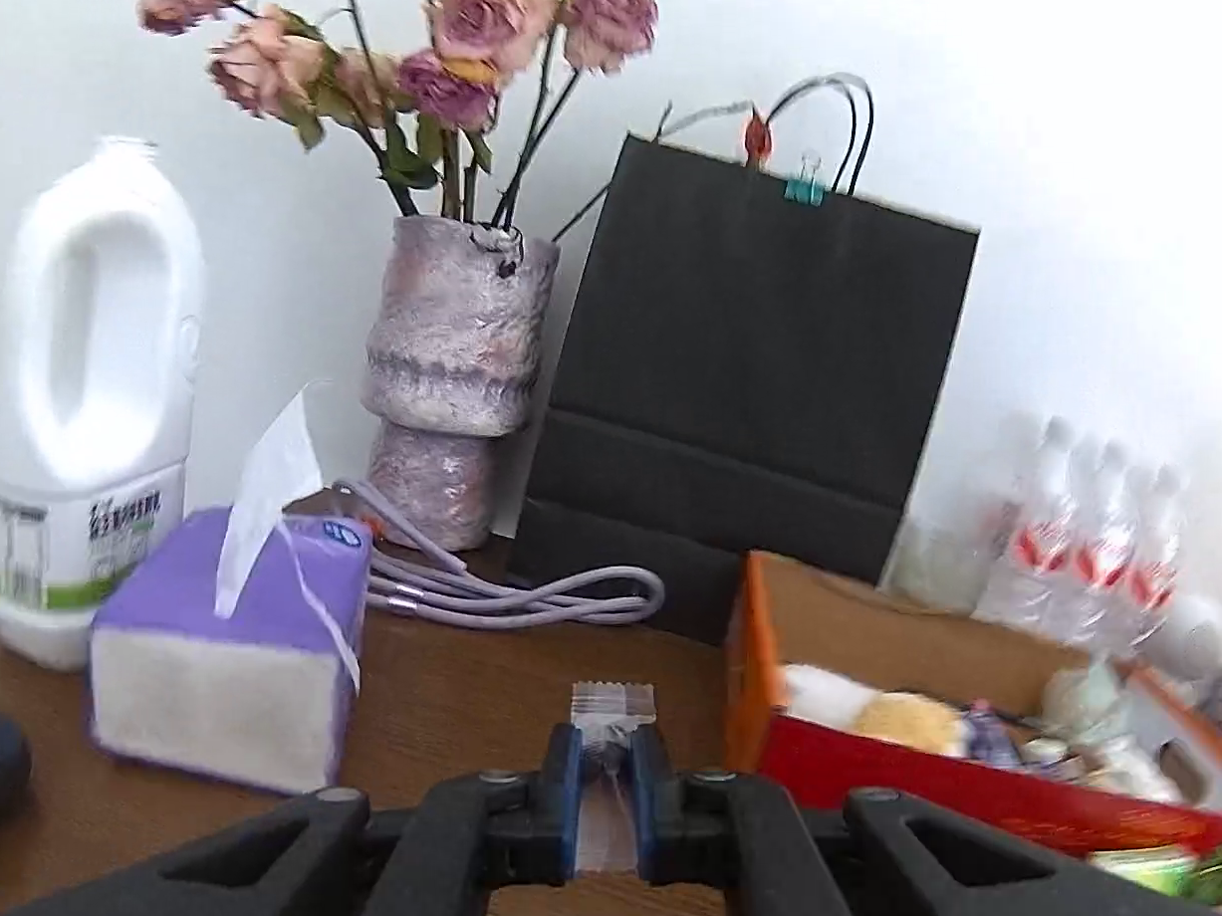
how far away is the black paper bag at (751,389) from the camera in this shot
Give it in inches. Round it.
approximately 19 in
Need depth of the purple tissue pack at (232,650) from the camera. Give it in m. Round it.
approximately 0.24 m
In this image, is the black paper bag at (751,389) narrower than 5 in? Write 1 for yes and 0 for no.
0
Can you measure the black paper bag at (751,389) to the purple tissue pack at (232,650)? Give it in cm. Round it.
approximately 36 cm
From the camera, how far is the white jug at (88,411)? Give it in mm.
approximately 278 mm
